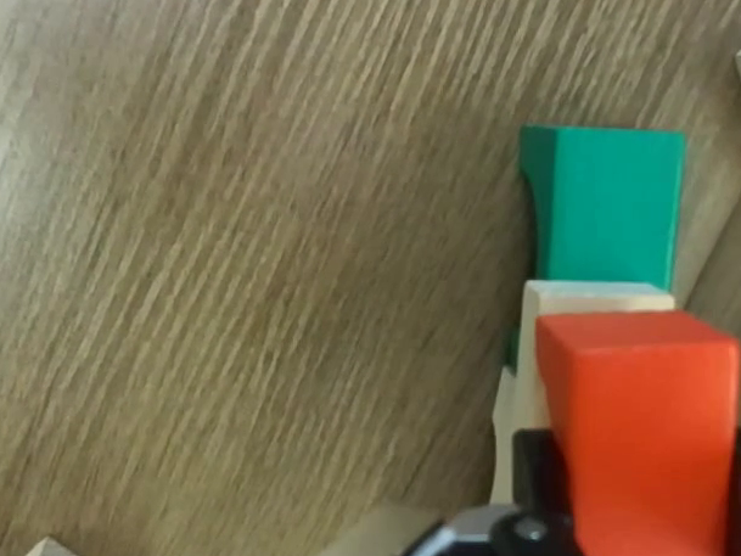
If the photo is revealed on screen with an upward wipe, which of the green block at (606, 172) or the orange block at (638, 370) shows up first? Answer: The orange block
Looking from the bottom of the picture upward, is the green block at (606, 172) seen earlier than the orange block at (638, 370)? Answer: No
